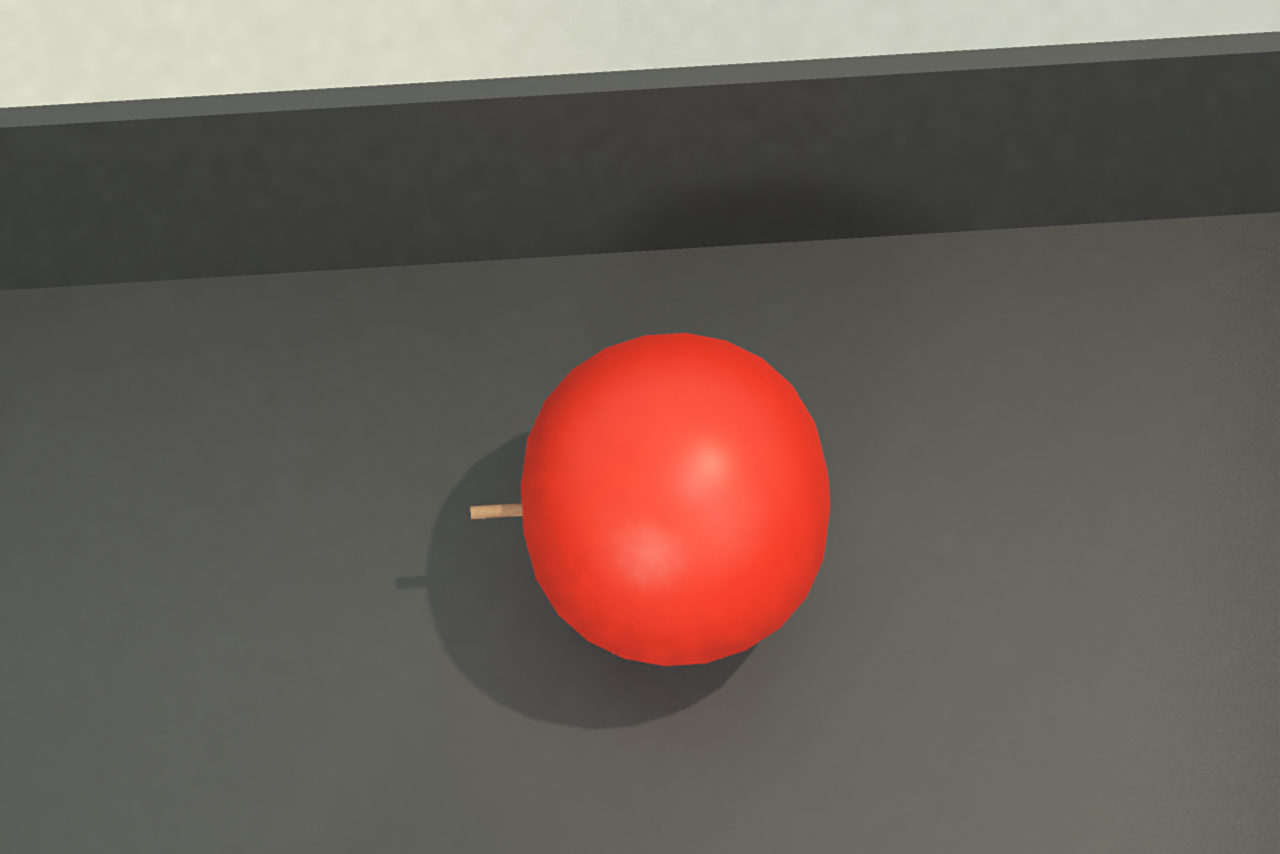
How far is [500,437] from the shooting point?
2.820ft

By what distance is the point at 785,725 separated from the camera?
0.83 m

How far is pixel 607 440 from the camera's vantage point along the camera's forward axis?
2.595 feet

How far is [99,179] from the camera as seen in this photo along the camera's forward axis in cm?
83.0

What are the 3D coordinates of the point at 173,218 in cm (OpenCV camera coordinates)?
(-9.5, -4.3, 84.8)

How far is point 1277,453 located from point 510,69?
1115mm

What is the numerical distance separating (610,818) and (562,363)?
0.329 feet

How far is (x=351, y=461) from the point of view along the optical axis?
0.86 m

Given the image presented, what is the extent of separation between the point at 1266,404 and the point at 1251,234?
40mm

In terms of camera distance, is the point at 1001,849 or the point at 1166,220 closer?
the point at 1001,849

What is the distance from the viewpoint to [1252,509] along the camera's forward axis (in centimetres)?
85.4

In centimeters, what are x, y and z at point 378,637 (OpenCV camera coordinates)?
(-5.3, 4.3, 84.1)

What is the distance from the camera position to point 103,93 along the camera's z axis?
6.355 ft

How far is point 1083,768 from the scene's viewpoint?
831mm

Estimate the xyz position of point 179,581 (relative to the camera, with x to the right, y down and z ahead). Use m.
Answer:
(-0.094, 0.032, 0.846)

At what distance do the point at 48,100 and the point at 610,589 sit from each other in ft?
3.90

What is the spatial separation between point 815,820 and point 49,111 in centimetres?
20.6

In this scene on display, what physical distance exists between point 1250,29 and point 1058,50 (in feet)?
3.82

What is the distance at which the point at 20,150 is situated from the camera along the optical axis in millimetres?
816
